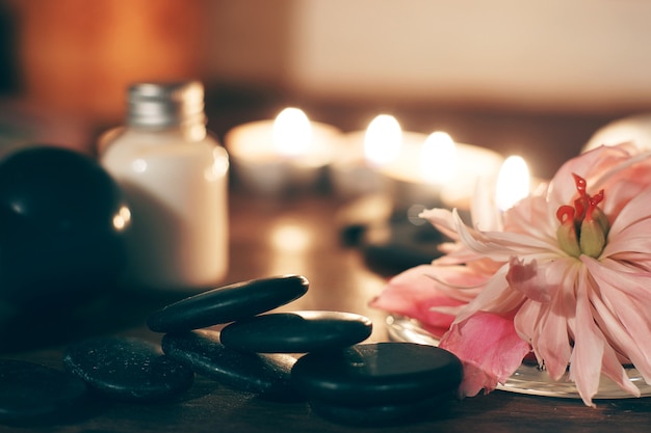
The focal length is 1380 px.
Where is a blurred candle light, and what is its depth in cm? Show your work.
Pixel: (281, 152)
Endpoints: (231, 160), (337, 141)
Size in the image = √((337 - 231)² + (160 - 141)²) = 108 px
True size ≈ 4.3 cm
Depth = focal length × true size / size in the image = 1380 × 4.3 / 108 = 54.9 cm
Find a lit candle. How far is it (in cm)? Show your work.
Pixel: (439, 170)
Endpoints: (383, 172), (499, 165)
Size in the image = √((499 - 383)² + (172 - 165)²) = 116 px
True size ≈ 4.2 cm
Depth = focal length × true size / size in the image = 1380 × 4.2 / 116 = 50.0 cm
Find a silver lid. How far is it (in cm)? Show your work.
Pixel: (165, 104)
Endpoints: (128, 106), (203, 102)
Size in the image = √((203 - 128)² + (106 - 102)²) = 75 px
True size ≈ 2.1 cm
Depth = focal length × true size / size in the image = 1380 × 2.1 / 75 = 38.6 cm
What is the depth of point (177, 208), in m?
0.39
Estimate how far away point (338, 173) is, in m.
0.54
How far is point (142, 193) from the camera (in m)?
0.39
